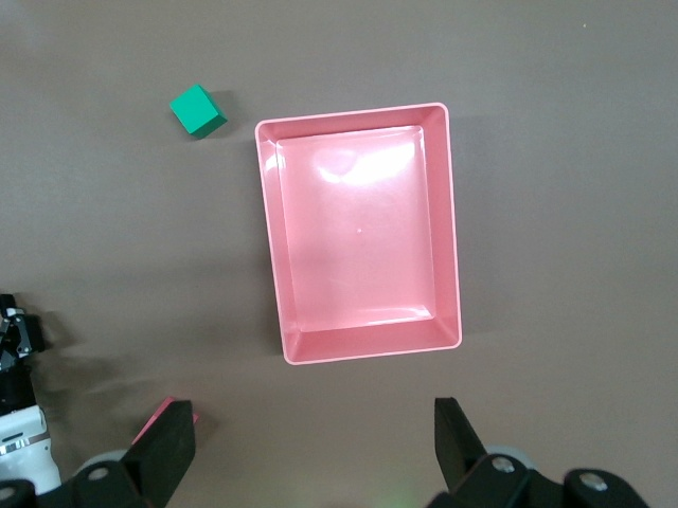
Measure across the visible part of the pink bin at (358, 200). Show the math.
True size ≈ 24.4 cm
Edges: (270, 243), (454, 225)
Size in the image = √((454 − 270)² + (243 − 225)²) = 185 px
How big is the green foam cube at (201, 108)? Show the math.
True size ≈ 5.3 cm
Edges: (181, 123), (213, 101)
Size in the image = √((213 − 181)² + (123 − 101)²) = 39 px
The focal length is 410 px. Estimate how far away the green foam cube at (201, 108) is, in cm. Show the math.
Depth = focal length × true size ÷ size in the image = 410 × 5.3 ÷ 39 = 55.7 cm
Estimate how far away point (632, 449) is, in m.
0.69
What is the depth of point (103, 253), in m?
0.63
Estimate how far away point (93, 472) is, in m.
0.10
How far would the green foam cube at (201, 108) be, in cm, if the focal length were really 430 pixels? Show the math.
Depth = focal length × true size ÷ size in the image = 430 × 5.3 ÷ 39 = 58.4 cm
